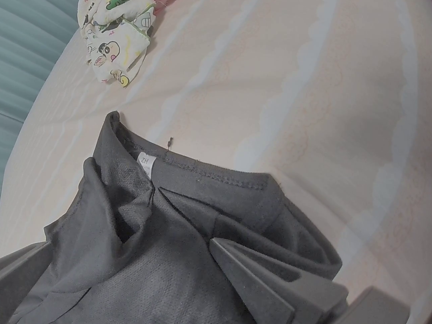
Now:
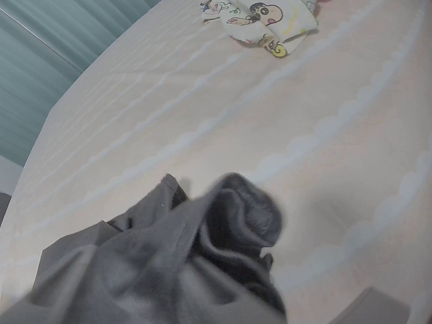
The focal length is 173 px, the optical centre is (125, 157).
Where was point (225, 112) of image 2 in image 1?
[92, 151]
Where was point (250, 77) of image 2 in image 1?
[106, 113]
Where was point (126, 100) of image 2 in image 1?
[46, 151]
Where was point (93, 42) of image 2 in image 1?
[25, 92]
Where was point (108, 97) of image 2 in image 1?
[37, 150]
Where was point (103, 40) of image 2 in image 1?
[35, 86]
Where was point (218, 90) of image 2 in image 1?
[89, 131]
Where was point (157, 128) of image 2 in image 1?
[62, 173]
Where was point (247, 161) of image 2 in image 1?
hidden
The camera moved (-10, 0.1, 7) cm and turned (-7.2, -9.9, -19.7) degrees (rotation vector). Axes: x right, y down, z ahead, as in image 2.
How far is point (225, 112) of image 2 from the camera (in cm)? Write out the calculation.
Same point in image 1: (92, 151)
Lens distortion: too large to triangulate
Estimated depth ≈ 16.6 cm
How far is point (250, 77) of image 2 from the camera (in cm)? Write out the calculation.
Same point in image 1: (106, 113)
Lens distortion: too large to triangulate
Estimated depth ≈ 15.9 cm
